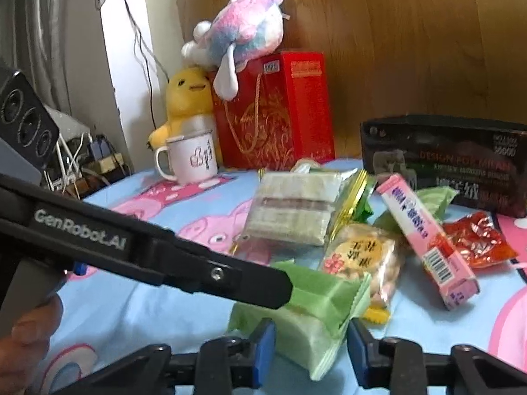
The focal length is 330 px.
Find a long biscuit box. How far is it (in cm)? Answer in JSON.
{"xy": [424, 239], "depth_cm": 20.7}
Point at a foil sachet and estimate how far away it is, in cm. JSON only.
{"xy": [478, 239], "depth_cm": 23.6}
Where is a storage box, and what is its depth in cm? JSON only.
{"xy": [451, 157], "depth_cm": 29.5}
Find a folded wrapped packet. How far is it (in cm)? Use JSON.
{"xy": [318, 317], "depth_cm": 13.6}
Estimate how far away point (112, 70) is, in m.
0.667
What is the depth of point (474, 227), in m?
0.251
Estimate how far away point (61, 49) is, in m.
0.742
